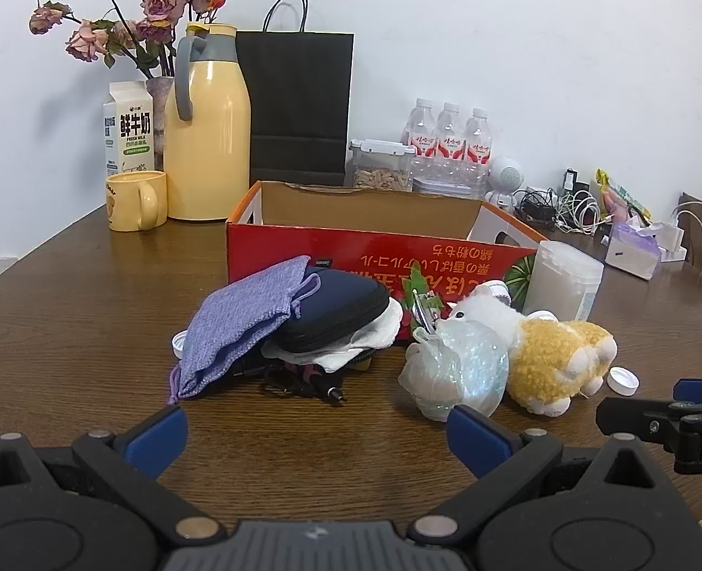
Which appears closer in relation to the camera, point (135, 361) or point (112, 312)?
point (135, 361)

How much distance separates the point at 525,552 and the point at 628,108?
117.9 cm

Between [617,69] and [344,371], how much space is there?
1.071 metres

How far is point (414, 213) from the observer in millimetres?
571

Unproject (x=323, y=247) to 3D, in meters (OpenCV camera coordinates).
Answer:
(-0.023, -0.032, 0.344)

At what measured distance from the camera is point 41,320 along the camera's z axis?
0.938ft

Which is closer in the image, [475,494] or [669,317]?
[475,494]

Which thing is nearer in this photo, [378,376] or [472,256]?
[378,376]

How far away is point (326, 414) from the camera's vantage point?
23.5cm

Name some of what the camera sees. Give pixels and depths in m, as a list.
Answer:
- table [48,326]: 0.279 m

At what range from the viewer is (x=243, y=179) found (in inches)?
24.07

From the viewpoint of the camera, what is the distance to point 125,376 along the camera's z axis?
24.1 centimetres

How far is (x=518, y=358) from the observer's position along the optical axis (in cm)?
24.1

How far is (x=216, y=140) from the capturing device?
547 mm

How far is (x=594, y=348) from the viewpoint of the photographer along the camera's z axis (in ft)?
0.825

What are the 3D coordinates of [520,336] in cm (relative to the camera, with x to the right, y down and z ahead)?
(11.0, 3.2, 24.7)

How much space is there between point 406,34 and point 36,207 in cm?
92.5

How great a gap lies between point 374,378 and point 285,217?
0.341 m
